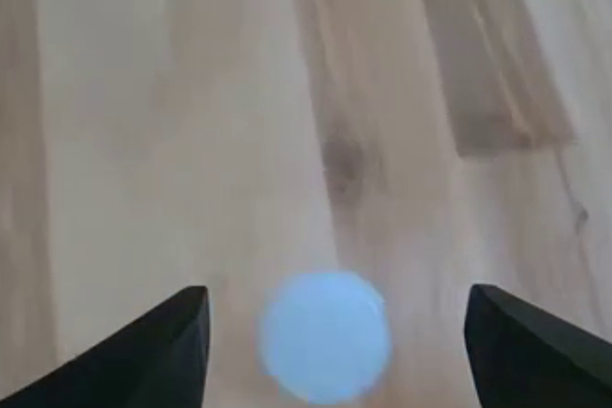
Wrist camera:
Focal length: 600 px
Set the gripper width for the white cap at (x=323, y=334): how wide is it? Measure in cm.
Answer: A grasp on the white cap at (x=323, y=334) requires a jaw opening of about 2.6 centimeters.
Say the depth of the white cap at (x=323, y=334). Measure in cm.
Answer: The distance between the lens and the white cap at (x=323, y=334) is 11.7 centimeters.
